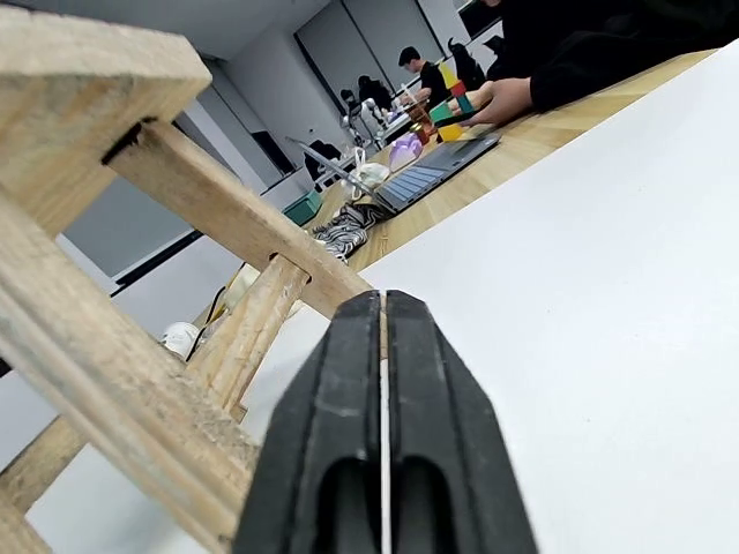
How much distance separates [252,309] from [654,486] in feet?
0.55

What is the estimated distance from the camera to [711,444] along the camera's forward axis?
12.0 cm

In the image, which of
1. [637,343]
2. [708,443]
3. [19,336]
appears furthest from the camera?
[637,343]

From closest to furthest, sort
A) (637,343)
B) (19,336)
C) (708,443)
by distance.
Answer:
(19,336) < (708,443) < (637,343)

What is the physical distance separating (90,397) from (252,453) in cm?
4.3

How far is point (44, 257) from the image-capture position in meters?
0.10

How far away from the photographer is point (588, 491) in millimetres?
132

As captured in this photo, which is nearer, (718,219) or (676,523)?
(676,523)

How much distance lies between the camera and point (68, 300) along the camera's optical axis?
0.313ft

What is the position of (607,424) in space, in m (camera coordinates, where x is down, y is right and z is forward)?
(0.055, 0.097, 0.146)

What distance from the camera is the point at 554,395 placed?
170 millimetres

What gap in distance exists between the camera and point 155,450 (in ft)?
0.29

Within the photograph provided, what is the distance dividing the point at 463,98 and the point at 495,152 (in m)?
0.28

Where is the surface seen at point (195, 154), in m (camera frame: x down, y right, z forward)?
(-0.063, -0.083, 0.162)

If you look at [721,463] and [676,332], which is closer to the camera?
[721,463]

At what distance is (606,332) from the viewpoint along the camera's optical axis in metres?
0.18

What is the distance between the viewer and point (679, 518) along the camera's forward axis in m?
0.11

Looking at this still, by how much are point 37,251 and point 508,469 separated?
0.13 meters

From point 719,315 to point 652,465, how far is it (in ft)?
0.26

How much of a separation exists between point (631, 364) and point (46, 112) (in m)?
0.24

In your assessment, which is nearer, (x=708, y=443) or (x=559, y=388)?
(x=708, y=443)

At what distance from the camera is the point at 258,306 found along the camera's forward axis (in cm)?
16.1

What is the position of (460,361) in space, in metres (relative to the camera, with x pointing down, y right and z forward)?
(0.014, 0.017, 0.069)
